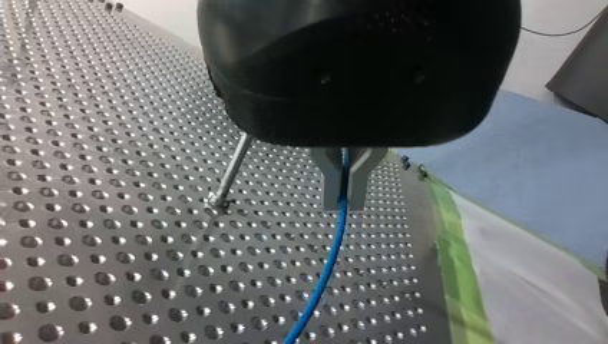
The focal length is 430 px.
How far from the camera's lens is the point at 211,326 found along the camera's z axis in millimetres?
224

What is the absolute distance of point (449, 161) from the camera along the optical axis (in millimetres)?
907

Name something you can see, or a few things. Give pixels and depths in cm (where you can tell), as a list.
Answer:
- thin metal post (231, 172): 31.5 cm
- blue cable (330, 264)

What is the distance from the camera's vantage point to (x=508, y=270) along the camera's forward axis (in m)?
0.50

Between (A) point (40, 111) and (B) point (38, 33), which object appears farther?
(B) point (38, 33)

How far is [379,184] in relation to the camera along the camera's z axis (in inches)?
21.04

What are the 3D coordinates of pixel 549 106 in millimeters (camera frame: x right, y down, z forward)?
(588, -192, 1068)

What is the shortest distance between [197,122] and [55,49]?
0.15 metres

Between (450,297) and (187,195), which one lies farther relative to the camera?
(450,297)

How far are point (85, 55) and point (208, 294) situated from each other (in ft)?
1.10

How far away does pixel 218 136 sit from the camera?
43.0 centimetres

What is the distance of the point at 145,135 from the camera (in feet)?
1.20

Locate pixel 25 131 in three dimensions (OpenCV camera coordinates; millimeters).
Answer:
(-189, -36, 291)

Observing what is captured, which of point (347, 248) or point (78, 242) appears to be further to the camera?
point (347, 248)

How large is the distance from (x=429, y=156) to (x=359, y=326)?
67.9 cm

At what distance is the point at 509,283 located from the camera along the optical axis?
0.47m

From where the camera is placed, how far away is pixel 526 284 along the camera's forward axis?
49.9 cm

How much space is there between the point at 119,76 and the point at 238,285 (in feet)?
0.95
